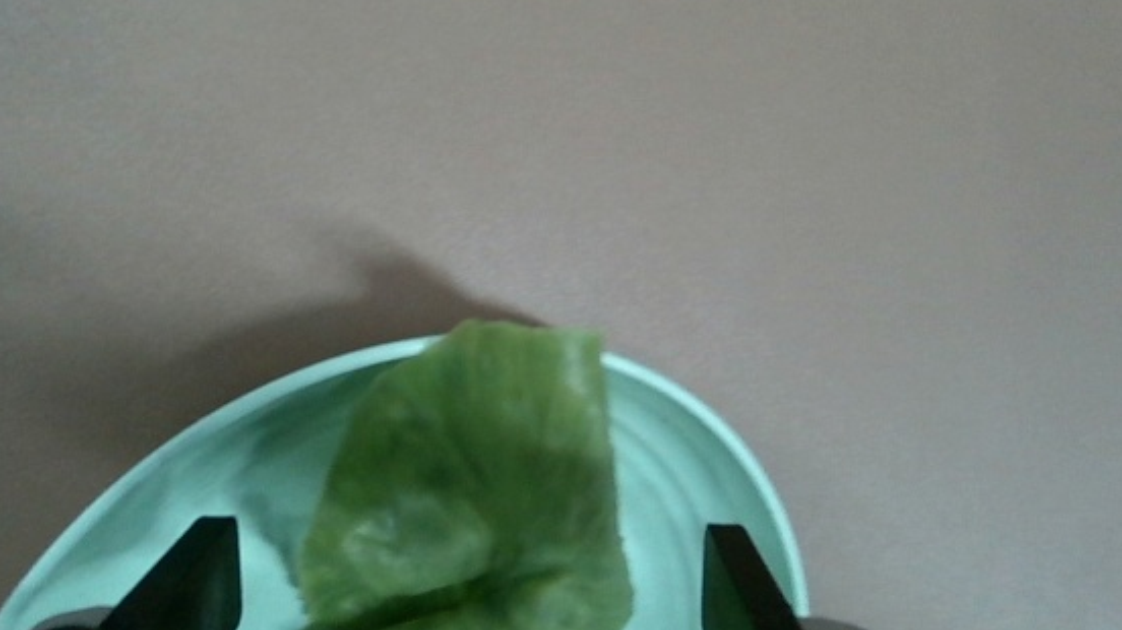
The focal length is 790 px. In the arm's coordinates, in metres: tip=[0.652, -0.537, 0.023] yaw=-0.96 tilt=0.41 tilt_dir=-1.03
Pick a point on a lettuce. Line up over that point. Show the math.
Lettuce: at (460, 568)
Where the gripper would land: (472, 559)
Gap right in the picture ≈ -0.002 m
Gap up in the picture ≈ -0.002 m
Picture right, in the arm's axes = (cos(yaw), sin(yaw)) = (cos(-0.96), sin(-0.96)) = (0.574, -0.819)
Picture up, in the arm's axes = (-sin(yaw), cos(yaw)) = (0.819, 0.574)
Move = gap right × picture right + gap up × picture up = -0.002 × (0.574, -0.819) + (-0.002) × (0.819, 0.574) = (-0.003, 0.000) m
Target = tip + move = (0.652, -0.537) + (-0.003, 0.000) = (0.649, -0.537) m
Length of the move = √((-0.003)² + 0.000²) = 0.003 m
Lined up to begin with (within 0.02 m)? 0.003 < 0.02, so yes
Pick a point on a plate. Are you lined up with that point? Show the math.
Plate: at (253, 462)
Where the gripper would land: (472, 559)
Gap right in the picture ≈ -0.041 m
Gap up in the picture ≈ 0.021 m
Picture right, in the arm's axes = (cos(yaw), sin(yaw)) = (cos(-0.96), sin(-0.96)) = (0.574, -0.819)
Picture up, in the arm's axes = (-sin(yaw), cos(yaw)) = (0.819, 0.574)
Move = gap right × picture right + gap up × picture up = -0.041 × (0.574, -0.819) + 0.021 × (0.819, 0.574) = (-0.006, 0.046) m
Target = tip + move = (0.652, -0.537) + (-0.006, 0.046) = (0.646, -0.491) m
Length of the move = √((-0.006)² + 0.046²) = 0.046 m
Lined up (within 0.02 m)? 0.046 ≥ 0.02, so no
